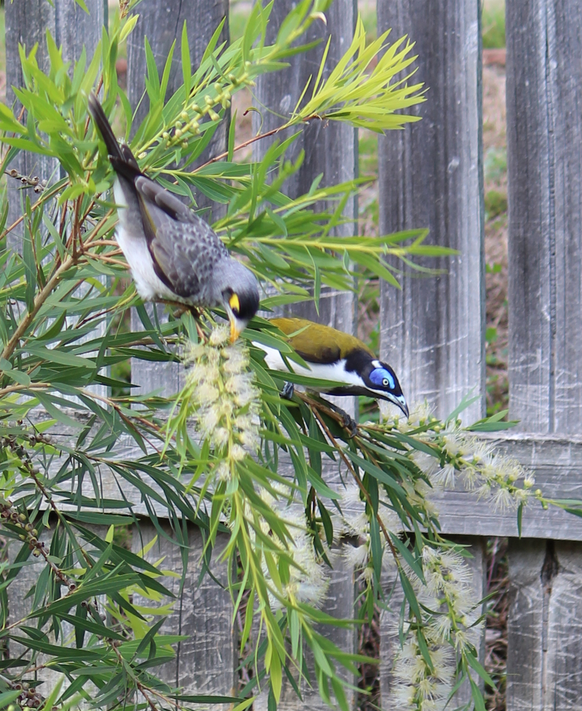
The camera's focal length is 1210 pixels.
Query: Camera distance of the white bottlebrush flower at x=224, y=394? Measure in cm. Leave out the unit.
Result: 91.6
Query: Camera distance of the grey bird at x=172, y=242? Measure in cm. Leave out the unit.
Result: 111.0
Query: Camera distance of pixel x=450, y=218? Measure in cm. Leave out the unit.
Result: 161.7
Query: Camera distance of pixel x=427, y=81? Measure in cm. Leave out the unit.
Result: 161.6
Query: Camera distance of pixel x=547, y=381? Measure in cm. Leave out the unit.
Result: 160.1
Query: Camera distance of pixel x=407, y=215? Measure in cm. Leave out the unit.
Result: 163.1
